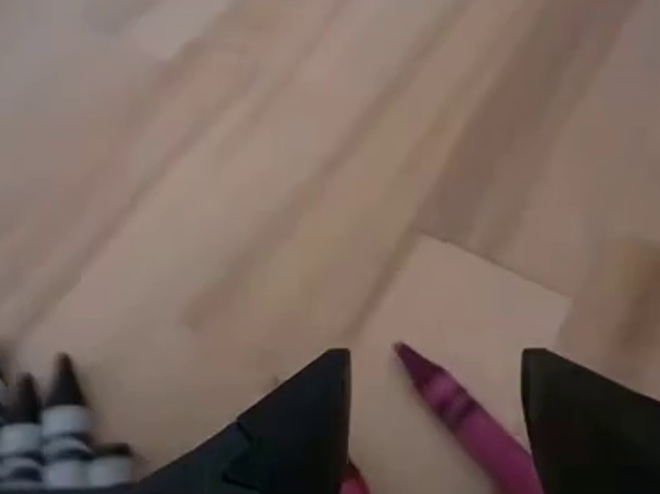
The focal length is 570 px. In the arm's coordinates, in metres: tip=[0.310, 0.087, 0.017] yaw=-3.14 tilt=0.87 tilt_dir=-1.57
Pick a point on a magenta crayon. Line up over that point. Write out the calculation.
Magenta crayon: at (447, 405)
Spot straight below the gripper: (438, 414)
Gap right in the picture ~ 0.003 m
Gap up in the picture ~ 0.002 m
Picture right, in the arm's axes = (cos(yaw), sin(yaw)) = (cos(-3.14), sin(-3.14)) = (-1.000, -0.002)
Picture up, in the arm's axes = (-sin(yaw), cos(yaw)) = (0.002, -1.000)
Move = gap right * picture right + gap up * picture up = 0.003 * (-1.000, -0.002) + 0.002 * (0.002, -1.000) = (-0.003, -0.002) m
Goal = tip + move = (0.310, 0.087) + (-0.003, -0.002) = (0.307, 0.085) m
Length of the move = sqrt((-0.003)**2 + (-0.002)**2) = 0.004 m
Lined up to begin with (within 0.02 m)? 0.004 < 0.02, so yes
